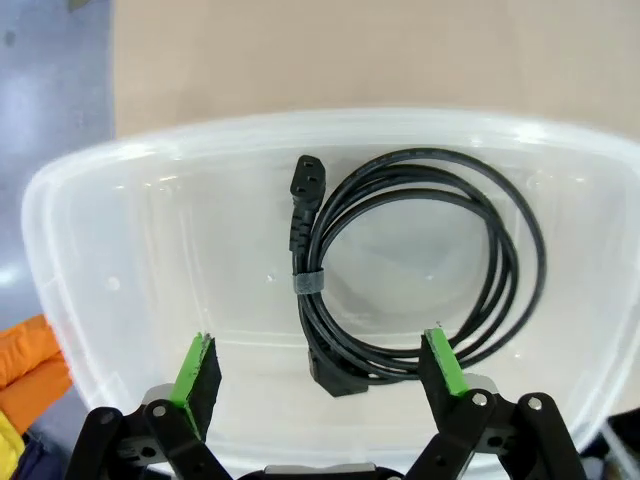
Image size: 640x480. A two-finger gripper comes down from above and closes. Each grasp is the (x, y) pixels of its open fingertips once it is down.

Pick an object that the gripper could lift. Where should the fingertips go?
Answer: [[279, 171], [345, 174]]

